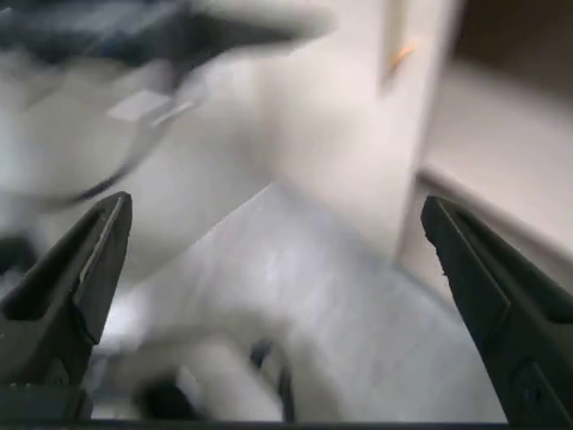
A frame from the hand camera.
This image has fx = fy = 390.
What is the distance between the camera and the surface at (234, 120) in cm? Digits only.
88
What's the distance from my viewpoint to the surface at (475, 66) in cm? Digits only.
65
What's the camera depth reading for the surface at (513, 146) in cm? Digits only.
56
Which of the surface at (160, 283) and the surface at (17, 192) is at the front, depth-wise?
surface at (17, 192)
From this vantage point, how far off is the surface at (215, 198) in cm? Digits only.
98
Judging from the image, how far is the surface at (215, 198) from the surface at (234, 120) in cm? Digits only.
21
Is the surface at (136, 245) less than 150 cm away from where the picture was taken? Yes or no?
yes
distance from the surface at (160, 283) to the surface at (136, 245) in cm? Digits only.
14
